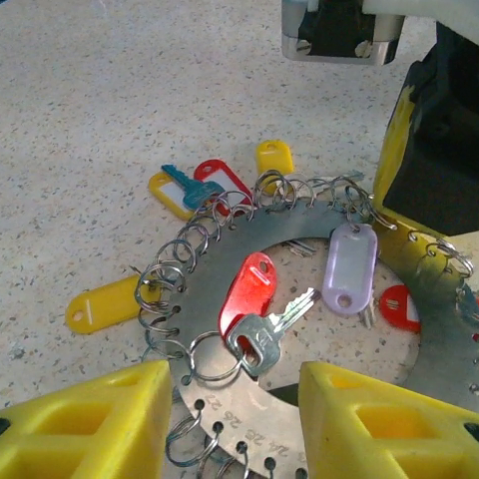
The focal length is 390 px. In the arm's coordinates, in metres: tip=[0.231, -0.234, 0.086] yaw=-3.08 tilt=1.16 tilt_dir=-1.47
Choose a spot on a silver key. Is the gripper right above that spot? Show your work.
Silver key: at (273, 327)
Where the gripper would land: (251, 445)
Error right in the image ~ 0.012 m
Error up in the image ~ 0.047 m
Image right, in the arm's axes = (cos(yaw), sin(yaw)) = (cos(-3.08), sin(-3.08)) = (-0.998, -0.062)
Image up, in the arm's axes = (-sin(yaw), cos(yaw)) = (0.062, -0.998)
Move = error right * image right + error up * image up = 0.012 * (-0.998, -0.062) + 0.047 * (0.062, -0.998) = (-0.009, -0.048) m
Goal = tip + move = (0.231, -0.234) + (-0.009, -0.048) = (0.222, -0.282) m
Distance to move = sqrt((-0.009)**2 + (-0.048)**2) = 0.049 m
Lined up (within 0.02 m)? 0.049 >= 0.02, so no
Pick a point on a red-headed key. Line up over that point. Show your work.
Red-headed key: at (247, 289)
Where the gripper would land: (251, 445)
Error right in the image ~ 0.001 m
Error up in the image ~ 0.065 m
Image right, in the arm's axes = (cos(yaw), sin(yaw)) = (cos(-3.08), sin(-3.08)) = (-0.998, -0.062)
Image up, in the arm's axes = (-sin(yaw), cos(yaw)) = (0.062, -0.998)
Move = error right * image right + error up * image up = 0.001 * (-0.998, -0.062) + 0.065 * (0.062, -0.998) = (0.003, -0.065) m
Goal = tip + move = (0.231, -0.234) + (0.003, -0.065) = (0.234, -0.299) m
Distance to move = sqrt(0.003**2 + (-0.065)**2) = 0.065 m
Lined up before the move (within 0.02 m)? 0.065 >= 0.02, so no
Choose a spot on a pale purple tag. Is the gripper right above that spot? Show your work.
Pale purple tag: at (349, 264)
Where the gripper would land: (251, 445)
Error right in the image ~ 0.050 m
Error up in the image ~ 0.078 m
Image right, in the arm's axes = (cos(yaw), sin(yaw)) = (cos(-3.08), sin(-3.08)) = (-0.998, -0.062)
Image up, in the arm's axes = (-sin(yaw), cos(yaw)) = (0.062, -0.998)
Move = error right * image right + error up * image up = 0.050 * (-0.998, -0.062) + 0.078 * (0.062, -0.998) = (-0.045, -0.081) m
Goal = tip + move = (0.231, -0.234) + (-0.045, -0.081) = (0.186, -0.315) m
Distance to move = sqrt((-0.045)**2 + (-0.081)**2) = 0.093 m
Lined up (within 0.02 m)? 0.093 >= 0.02, so no
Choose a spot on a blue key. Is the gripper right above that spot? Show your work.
Blue key: at (190, 188)
Where the gripper would land: (251, 445)
Error right in the image ~ -0.033 m
Error up in the image ~ 0.141 m
Image right, in the arm's axes = (cos(yaw), sin(yaw)) = (cos(-3.08), sin(-3.08)) = (-0.998, -0.062)
Image up, in the arm's axes = (-sin(yaw), cos(yaw)) = (0.062, -0.998)
Move = error right * image right + error up * image up = -0.033 * (-0.998, -0.062) + 0.141 * (0.062, -0.998) = (0.042, -0.139) m
Goal = tip + move = (0.231, -0.234) + (0.042, -0.139) = (0.273, -0.373) m
Distance to move = sqrt(0.042**2 + (-0.139)**2) = 0.145 m
Lined up (within 0.02 m)? 0.145 >= 0.02, so no
